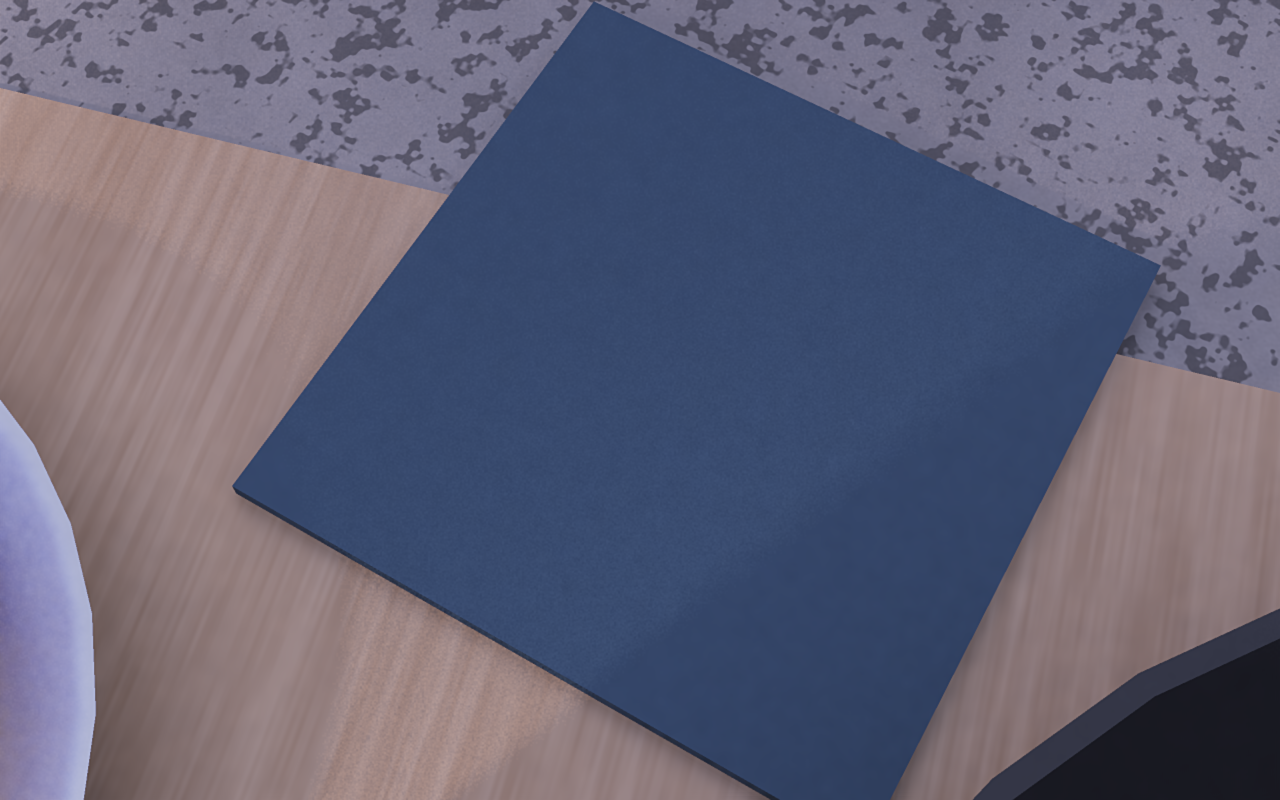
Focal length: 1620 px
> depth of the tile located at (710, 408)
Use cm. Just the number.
24.0
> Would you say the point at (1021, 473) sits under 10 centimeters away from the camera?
nope
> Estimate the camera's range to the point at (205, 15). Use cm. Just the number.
27.7
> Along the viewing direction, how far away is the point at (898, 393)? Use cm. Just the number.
24.2
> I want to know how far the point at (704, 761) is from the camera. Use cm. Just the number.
22.0
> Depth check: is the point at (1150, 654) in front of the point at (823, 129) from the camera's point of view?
yep
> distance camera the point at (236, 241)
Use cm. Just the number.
25.6
